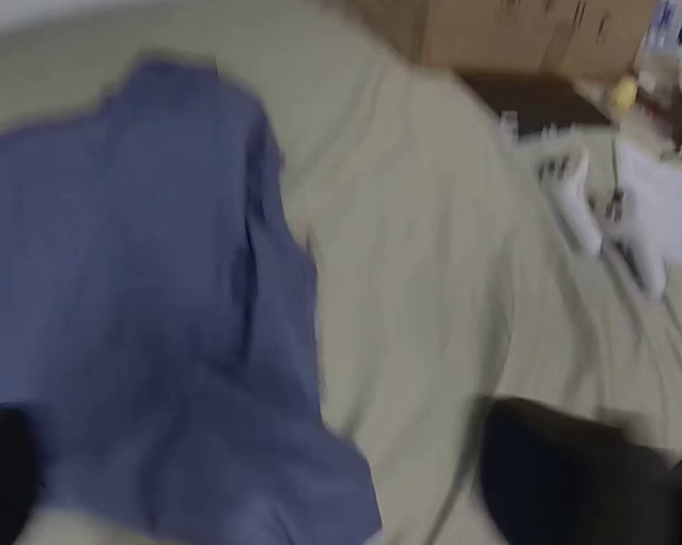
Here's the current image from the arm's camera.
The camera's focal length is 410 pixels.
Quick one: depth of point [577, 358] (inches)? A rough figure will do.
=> Measured from the camera, point [577, 358] is 12 in away.
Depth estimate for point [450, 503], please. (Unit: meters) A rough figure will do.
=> From where the picture was taken, point [450, 503] is about 0.24 m away.
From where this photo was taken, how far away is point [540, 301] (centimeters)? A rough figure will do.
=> From the lens, point [540, 301] is about 34 cm away.
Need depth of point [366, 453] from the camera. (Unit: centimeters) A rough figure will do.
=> The depth of point [366, 453] is 25 cm.
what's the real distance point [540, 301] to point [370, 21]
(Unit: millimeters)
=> Point [540, 301] and point [370, 21] sit about 603 mm from each other.
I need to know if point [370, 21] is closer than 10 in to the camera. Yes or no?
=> no
